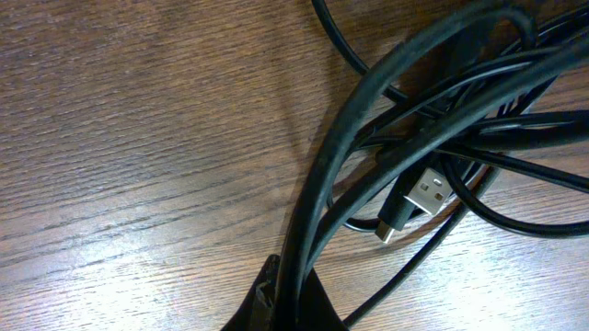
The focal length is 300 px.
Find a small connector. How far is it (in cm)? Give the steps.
Location: (430, 192)
Opposite edges: (419, 207), (441, 175)
Span in the image = √((441 - 419)² + (207 - 175)²) = 39 px
Physical span ≈ 1.4 cm
Distance = focal length · physical span / span in the image = 300 · 1.4 / 39 = 10.8 cm
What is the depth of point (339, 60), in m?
0.101
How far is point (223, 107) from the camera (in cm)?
10.4
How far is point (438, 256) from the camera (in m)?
0.140
